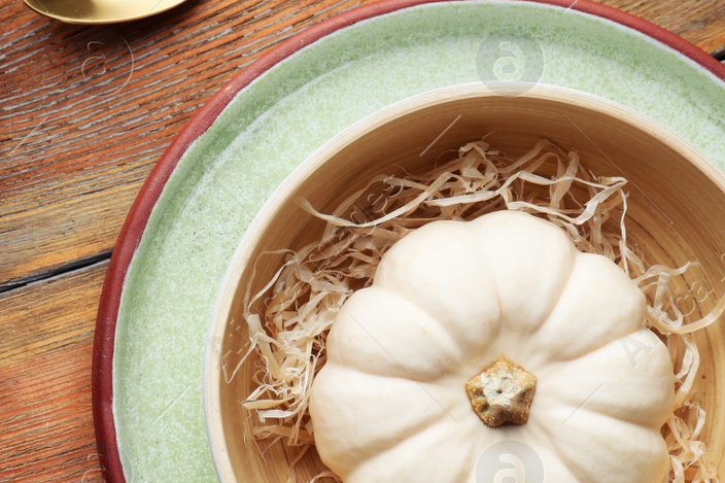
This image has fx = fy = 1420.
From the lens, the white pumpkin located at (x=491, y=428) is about 422mm away.
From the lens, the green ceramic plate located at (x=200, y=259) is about 464mm away.
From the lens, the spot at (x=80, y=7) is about 496mm away.
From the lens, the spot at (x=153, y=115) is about 503mm away.
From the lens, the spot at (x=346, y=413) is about 423mm away.
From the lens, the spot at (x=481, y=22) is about 464mm away.
